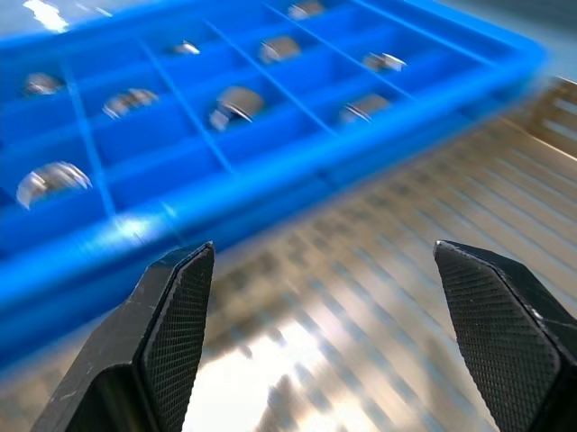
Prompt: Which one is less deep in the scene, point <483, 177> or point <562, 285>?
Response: Point <562, 285>.

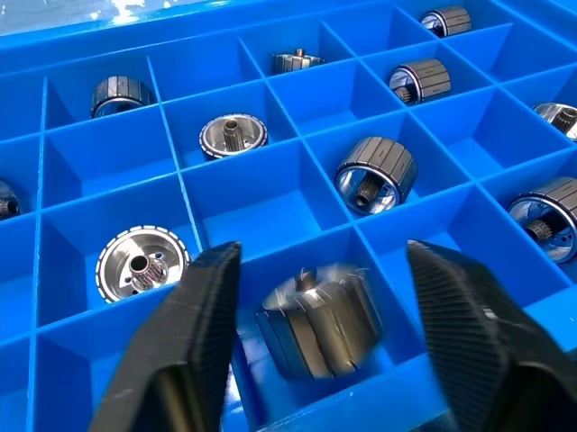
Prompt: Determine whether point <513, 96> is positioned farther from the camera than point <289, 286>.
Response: Yep.

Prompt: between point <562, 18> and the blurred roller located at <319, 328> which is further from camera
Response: Point <562, 18>.

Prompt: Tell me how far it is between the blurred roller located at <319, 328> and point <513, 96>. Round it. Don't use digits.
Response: Seventeen centimetres.

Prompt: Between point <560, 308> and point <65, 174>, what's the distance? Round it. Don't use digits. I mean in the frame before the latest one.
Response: Twenty-one centimetres.

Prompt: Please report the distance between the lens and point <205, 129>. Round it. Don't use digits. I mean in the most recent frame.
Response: Seventeen centimetres.

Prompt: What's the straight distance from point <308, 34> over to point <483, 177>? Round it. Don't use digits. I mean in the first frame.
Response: Seventeen centimetres.

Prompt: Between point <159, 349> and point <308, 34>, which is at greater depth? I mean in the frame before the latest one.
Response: Point <308, 34>.

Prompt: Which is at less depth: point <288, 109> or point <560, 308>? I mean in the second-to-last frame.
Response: Point <560, 308>.

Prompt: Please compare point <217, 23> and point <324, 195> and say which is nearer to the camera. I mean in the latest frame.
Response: Point <324, 195>.

